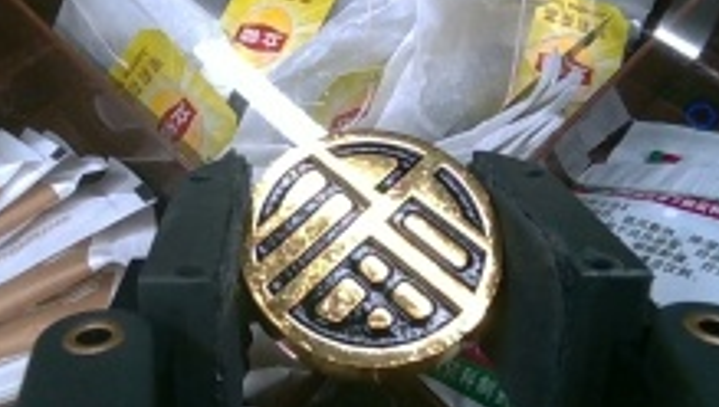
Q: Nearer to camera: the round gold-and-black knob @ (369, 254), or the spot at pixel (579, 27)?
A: The round gold-and-black knob @ (369, 254)
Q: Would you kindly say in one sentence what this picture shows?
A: A dark gripper is holding a round, gold-and-black piece with a raised character design above a compartmented container of tea bags and paper packets.
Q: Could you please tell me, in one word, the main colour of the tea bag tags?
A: Yellow
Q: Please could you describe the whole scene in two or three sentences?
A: Two dark gripper jaws close around a shiny round piece decorated with a stylised character. Behind it are compartments with brown dividers, holding tea bags with printed tags in the middle and paper packets on both sides. Bright light reflects off some of the surfaces.
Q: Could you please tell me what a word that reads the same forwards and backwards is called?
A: A palindrome
